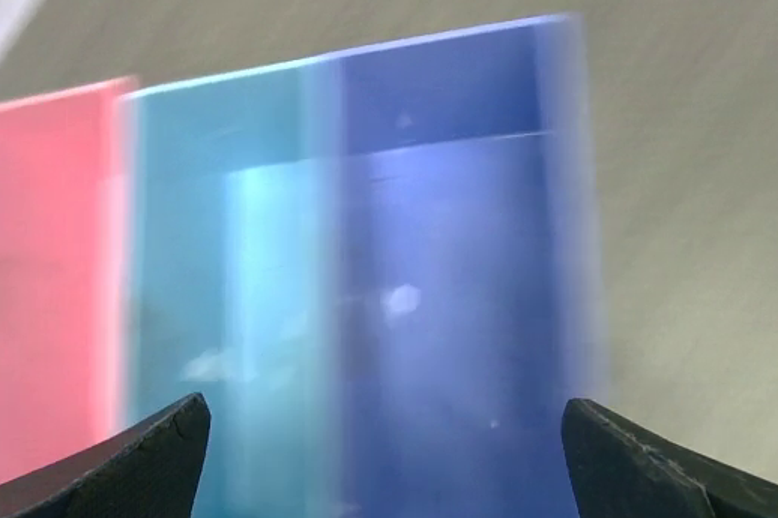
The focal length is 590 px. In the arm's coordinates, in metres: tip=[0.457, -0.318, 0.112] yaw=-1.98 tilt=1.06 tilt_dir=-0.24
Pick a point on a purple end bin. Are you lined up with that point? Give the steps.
Purple end bin: at (469, 257)
Where the gripper would land if it went straight down: (457, 416)
Gap right in the image ≈ 0.006 m
Gap up in the image ≈ 0.064 m
Image right, in the arm's axes = (cos(yaw), sin(yaw)) = (cos(-1.98), sin(-1.98)) = (-0.398, -0.917)
Image up, in the arm's axes = (-sin(yaw), cos(yaw)) = (0.917, -0.398)
Move = gap right × image right + gap up × image up = 0.006 × (-0.398, -0.917) + 0.064 × (0.917, -0.398) = (0.056, -0.031) m
Target = tip + move = (0.457, -0.318) + (0.056, -0.031) = (0.513, -0.349) m
Length of the move = √(0.056² + (-0.031)²) = 0.064 m
Lined up (within 0.02 m)? 0.064 ≥ 0.02, so no
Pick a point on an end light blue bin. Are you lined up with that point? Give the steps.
End light blue bin: at (229, 322)
Where the gripper would land if it went straight down: (457, 416)
Gap right in the image ≈ -0.102 m
Gap up in the image ≈ 0.043 m
Image right, in the arm's axes = (cos(yaw), sin(yaw)) = (cos(-1.98), sin(-1.98)) = (-0.398, -0.917)
Image up, in the arm's axes = (-sin(yaw), cos(yaw)) = (0.917, -0.398)
Move = gap right × image right + gap up × image up = -0.102 × (-0.398, -0.917) + 0.043 × (0.917, -0.398) = (0.080, 0.076) m
Target = tip + move = (0.457, -0.318) + (0.080, 0.076) = (0.537, -0.242) m
Length of the move = √(0.080² + 0.076²) = 0.110 m
Lined up (within 0.02 m)? 0.110 ≥ 0.02, so no
